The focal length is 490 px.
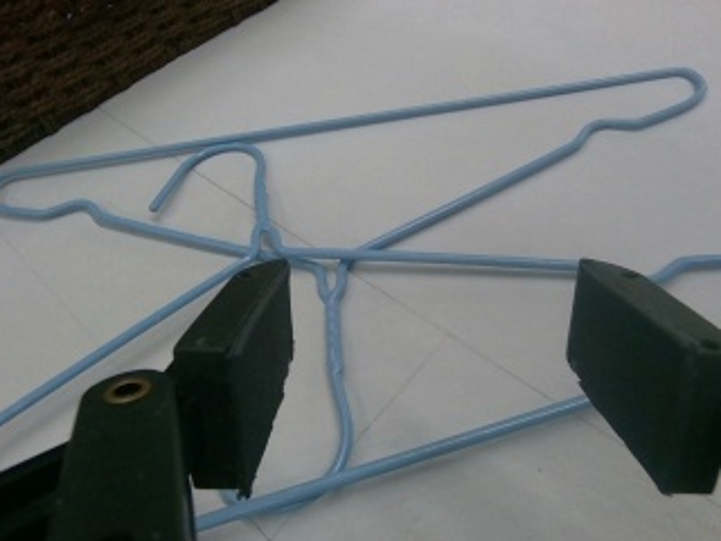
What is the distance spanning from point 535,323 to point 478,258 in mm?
36

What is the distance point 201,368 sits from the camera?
71 mm

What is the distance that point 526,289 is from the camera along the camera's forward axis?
0.191 metres

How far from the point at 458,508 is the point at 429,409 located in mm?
33

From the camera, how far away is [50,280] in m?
0.240

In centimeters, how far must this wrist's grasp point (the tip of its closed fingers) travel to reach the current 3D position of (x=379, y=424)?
7.4

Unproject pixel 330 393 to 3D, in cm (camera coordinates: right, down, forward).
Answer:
(-1.1, 4.5, 17.9)

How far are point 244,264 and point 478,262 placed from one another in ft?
0.341

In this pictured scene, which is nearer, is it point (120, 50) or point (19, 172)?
point (19, 172)

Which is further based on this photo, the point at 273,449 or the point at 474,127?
the point at 474,127

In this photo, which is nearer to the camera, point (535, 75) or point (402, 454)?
point (402, 454)

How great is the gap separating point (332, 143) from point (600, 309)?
8.08 inches

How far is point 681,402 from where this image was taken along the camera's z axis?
6.7cm

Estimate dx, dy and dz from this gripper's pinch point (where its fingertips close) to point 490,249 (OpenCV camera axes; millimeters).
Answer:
(40, -15, 94)

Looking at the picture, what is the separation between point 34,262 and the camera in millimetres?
250

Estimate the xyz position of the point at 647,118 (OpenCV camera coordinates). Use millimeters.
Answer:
(144, -76, 237)

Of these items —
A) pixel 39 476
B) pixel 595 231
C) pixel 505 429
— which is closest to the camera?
pixel 39 476

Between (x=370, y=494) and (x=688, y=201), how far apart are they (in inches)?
7.00

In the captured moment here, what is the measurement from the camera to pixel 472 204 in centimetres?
22.4

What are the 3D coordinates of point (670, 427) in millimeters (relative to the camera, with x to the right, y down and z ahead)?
(45, 23, 69)

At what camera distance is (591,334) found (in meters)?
0.091

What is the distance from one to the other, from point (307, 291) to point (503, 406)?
9.2cm

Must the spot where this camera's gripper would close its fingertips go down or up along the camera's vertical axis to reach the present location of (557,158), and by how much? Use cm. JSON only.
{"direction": "up", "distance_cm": 6.0}

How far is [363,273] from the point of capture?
0.210 meters

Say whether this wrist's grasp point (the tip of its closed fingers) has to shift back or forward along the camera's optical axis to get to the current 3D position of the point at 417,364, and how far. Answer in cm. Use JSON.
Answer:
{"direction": "forward", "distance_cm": 6.8}

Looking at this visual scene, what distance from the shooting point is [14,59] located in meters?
0.288

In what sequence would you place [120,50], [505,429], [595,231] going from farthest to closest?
[120,50] → [595,231] → [505,429]
